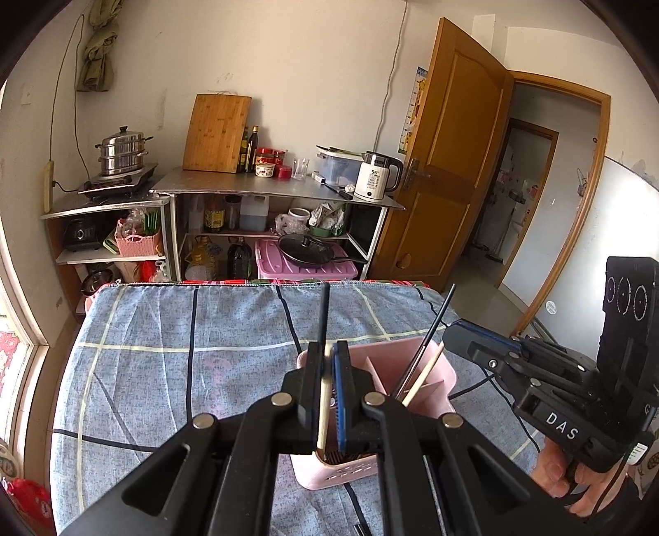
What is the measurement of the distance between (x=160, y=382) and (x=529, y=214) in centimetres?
314.7

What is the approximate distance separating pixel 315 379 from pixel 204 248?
1.45 metres

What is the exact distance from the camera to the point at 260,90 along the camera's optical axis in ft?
3.46

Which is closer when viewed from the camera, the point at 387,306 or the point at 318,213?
the point at 387,306

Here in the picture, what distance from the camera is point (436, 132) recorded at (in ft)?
3.74

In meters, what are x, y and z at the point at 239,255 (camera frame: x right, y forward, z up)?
(-0.524, 1.469, 0.172)

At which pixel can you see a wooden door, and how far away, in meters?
(449, 157), 1.260 meters

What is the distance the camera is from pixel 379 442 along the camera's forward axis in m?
0.07

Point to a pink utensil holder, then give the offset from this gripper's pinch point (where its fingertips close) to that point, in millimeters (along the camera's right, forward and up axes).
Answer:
(443, 382), offset (121, 97, -66)

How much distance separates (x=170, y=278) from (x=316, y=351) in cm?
119.4

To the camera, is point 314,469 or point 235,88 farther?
point 235,88

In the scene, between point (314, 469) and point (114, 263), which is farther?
point (114, 263)

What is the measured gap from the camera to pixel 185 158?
3.582 feet

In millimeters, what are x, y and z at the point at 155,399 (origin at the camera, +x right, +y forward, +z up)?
(-217, 244, -148)

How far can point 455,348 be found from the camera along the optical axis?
5.71 inches

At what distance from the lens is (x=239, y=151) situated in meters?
1.16

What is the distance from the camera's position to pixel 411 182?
129.4 cm

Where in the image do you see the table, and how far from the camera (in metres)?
(165, 371), 0.285 metres

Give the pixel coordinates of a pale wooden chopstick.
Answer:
(323, 408)

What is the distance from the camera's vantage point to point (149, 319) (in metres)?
0.35

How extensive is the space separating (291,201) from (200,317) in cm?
127.6
